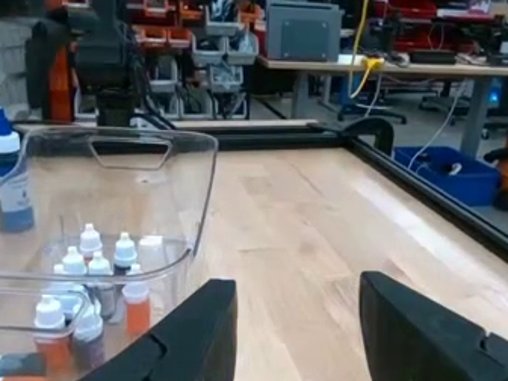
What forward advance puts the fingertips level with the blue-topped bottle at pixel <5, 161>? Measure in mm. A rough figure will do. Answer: about 340 millimetres
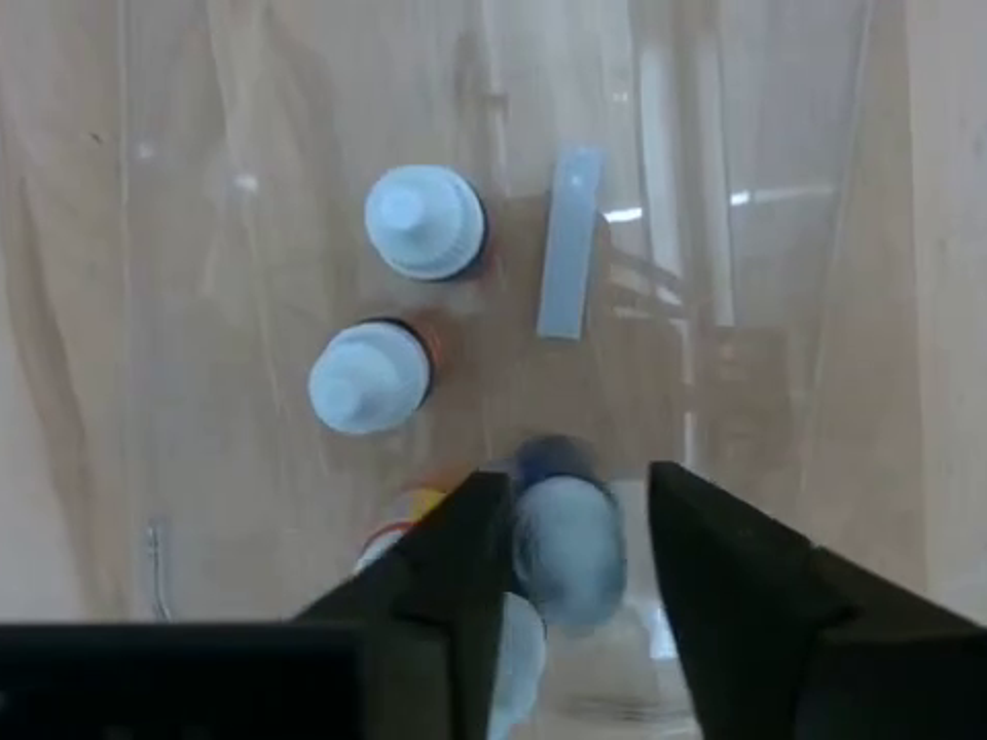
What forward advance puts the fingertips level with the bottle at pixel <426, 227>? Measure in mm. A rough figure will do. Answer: about 7 millimetres
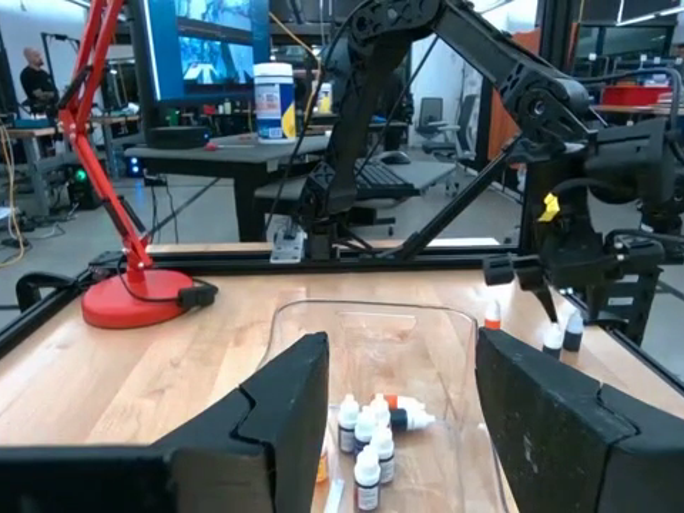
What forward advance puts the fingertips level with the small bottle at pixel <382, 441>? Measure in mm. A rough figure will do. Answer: about 187 millimetres
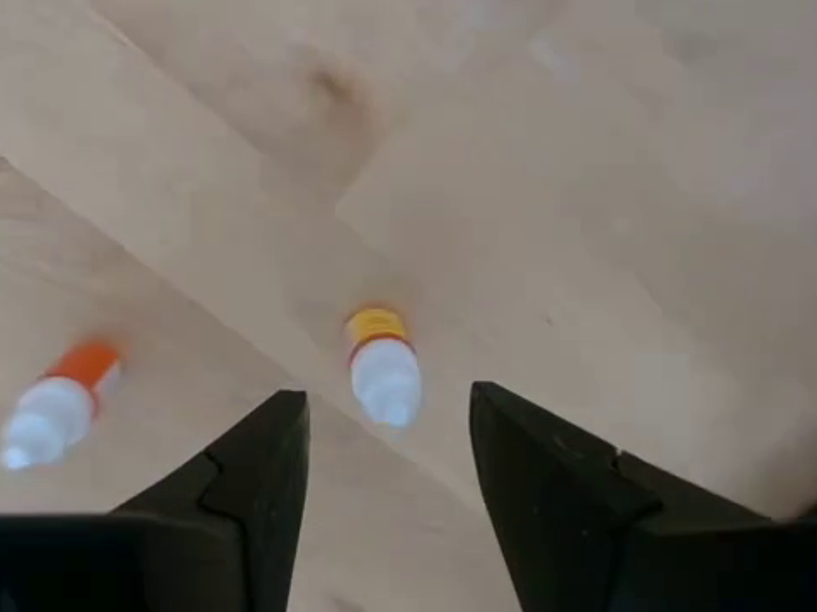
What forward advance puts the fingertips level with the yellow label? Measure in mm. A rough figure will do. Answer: about 57 millimetres
